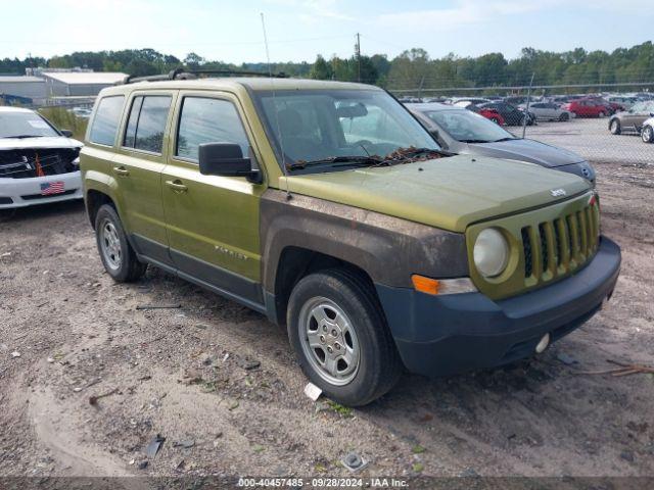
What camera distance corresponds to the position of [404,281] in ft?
9.36

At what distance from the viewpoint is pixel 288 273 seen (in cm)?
371

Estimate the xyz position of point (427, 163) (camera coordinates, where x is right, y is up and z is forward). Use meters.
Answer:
(0.70, 0.57, 3.88)

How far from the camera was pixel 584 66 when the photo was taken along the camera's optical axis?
3528 cm

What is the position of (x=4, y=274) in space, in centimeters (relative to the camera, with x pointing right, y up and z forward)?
(-379, -34, 654)

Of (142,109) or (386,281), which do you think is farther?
(142,109)

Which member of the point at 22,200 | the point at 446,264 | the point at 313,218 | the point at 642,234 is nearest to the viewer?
the point at 446,264

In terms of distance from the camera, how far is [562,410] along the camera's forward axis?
3.38 meters

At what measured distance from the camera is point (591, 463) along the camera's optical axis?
2916mm

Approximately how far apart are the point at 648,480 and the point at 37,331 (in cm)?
464

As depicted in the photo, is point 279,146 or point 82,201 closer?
point 279,146

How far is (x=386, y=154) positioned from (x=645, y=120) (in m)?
21.1

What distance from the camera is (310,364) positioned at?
144 inches

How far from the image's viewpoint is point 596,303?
3.36m

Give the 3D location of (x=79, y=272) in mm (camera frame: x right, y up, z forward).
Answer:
(-2878, -315, 6457)

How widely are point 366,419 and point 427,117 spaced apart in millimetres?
6210

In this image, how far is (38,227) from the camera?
867cm

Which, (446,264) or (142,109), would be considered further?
(142,109)

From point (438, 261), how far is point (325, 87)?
7.06ft

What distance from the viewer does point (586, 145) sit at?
18.2m

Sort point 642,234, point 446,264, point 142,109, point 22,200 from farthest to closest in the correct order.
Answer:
point 22,200 > point 642,234 > point 142,109 > point 446,264

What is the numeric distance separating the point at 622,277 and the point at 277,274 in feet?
12.7

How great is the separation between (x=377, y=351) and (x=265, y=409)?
2.97 ft
